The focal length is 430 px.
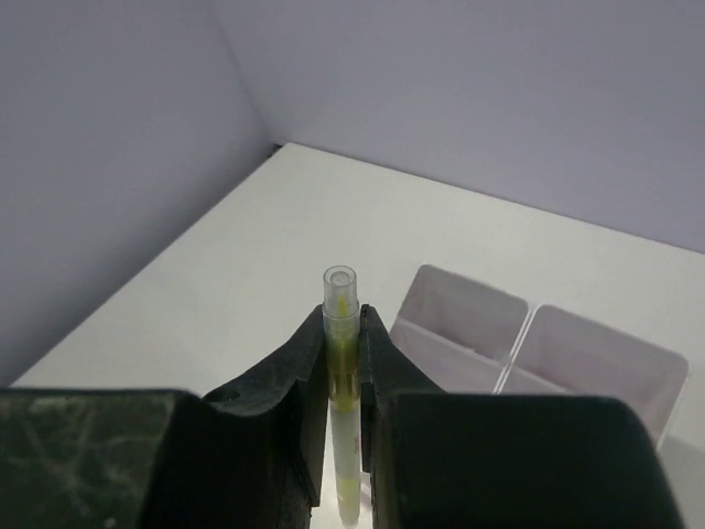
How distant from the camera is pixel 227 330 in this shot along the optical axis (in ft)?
1.753

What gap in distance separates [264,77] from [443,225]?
1.267ft

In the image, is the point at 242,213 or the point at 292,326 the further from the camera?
the point at 242,213

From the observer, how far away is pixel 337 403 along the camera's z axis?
0.446ft

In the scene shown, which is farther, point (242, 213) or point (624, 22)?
point (242, 213)

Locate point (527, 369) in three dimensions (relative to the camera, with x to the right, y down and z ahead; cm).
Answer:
(12.0, 7.9, 31.2)

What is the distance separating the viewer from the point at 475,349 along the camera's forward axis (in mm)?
383

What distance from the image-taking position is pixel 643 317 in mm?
421

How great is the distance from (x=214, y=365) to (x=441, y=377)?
0.910 feet

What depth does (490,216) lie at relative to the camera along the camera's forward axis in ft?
1.826

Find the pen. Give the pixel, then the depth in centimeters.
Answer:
(340, 289), 11.8 centimeters

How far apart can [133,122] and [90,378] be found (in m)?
0.359

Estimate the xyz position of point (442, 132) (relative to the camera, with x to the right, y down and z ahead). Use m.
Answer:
(0.102, -0.164, 0.551)

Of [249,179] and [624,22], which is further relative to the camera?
[249,179]

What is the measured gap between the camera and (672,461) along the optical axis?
33.9 centimetres

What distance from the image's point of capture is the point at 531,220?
21.07 inches

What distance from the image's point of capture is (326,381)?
0.126 meters

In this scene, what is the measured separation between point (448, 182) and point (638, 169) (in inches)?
9.43
